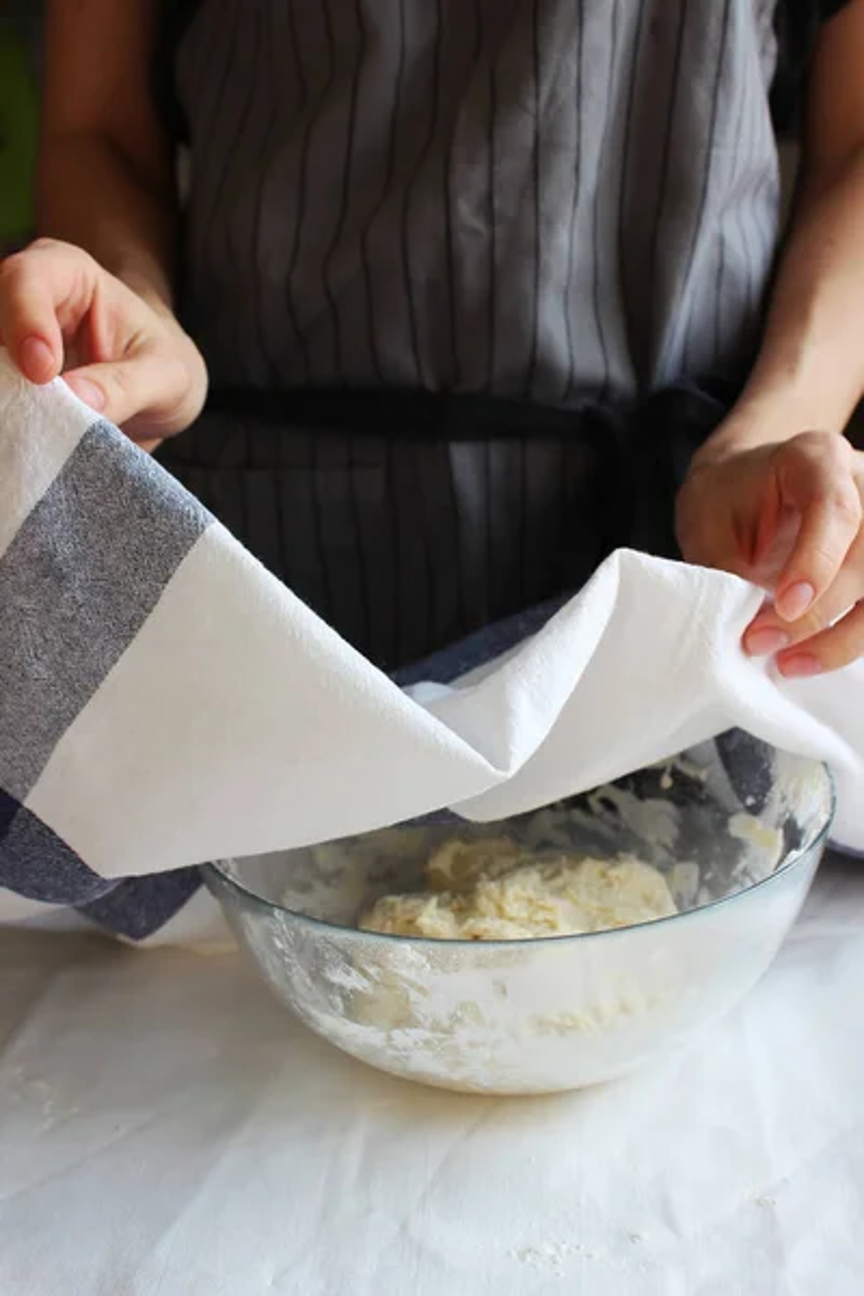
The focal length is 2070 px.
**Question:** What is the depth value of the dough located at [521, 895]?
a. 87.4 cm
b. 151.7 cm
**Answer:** a

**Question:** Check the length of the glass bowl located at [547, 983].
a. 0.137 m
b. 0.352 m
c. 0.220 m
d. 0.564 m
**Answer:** c

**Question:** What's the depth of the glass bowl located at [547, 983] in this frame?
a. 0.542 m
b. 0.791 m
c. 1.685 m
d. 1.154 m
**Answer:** b

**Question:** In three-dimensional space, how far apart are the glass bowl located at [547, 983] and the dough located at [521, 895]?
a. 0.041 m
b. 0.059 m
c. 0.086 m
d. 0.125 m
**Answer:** c

